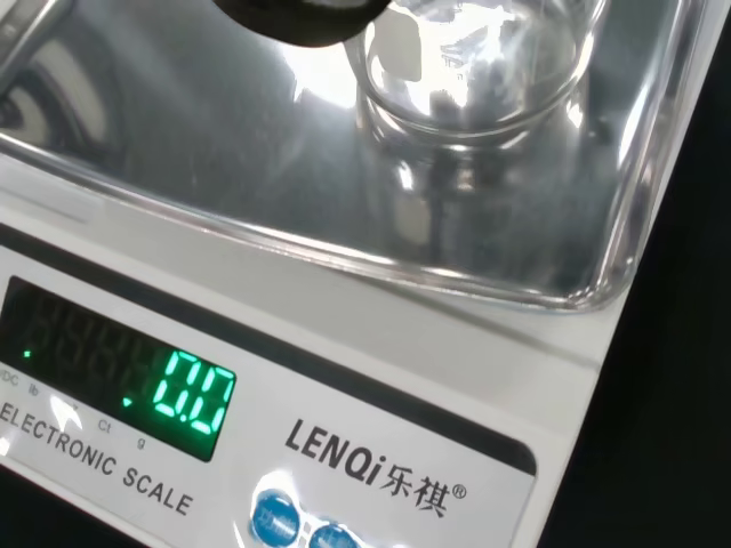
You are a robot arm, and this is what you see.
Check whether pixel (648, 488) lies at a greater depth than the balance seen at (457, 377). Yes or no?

Yes.

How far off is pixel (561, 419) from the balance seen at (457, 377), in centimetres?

2.5 centimetres.

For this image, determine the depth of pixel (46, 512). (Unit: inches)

8.1 inches.

